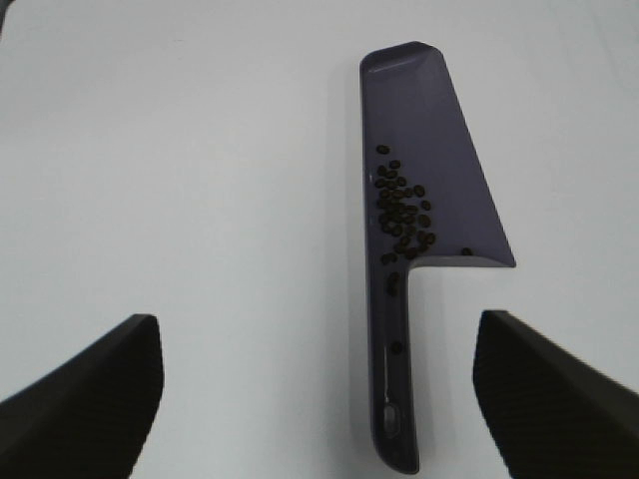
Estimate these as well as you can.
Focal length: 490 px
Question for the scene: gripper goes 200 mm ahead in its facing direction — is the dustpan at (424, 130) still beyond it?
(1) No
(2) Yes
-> (2)
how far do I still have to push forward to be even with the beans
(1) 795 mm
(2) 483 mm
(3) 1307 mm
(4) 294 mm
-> (4)
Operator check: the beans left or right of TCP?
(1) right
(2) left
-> (1)
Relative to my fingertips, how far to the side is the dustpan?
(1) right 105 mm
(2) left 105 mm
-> (1)
